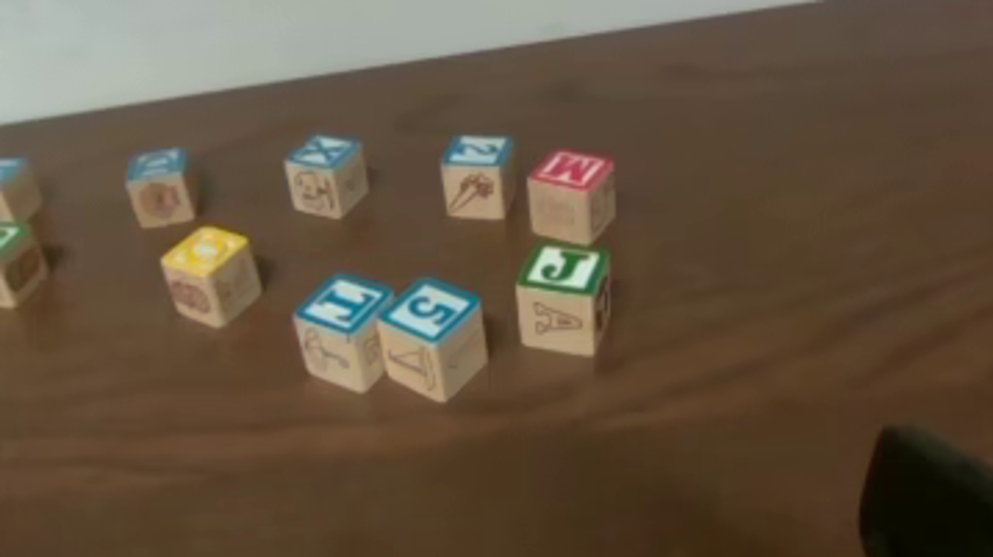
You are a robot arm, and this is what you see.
Does the width of the yellow-topped cube seen at x=212, y=270 exceed 1 in? Write 1 for yes and 0 for no. 1
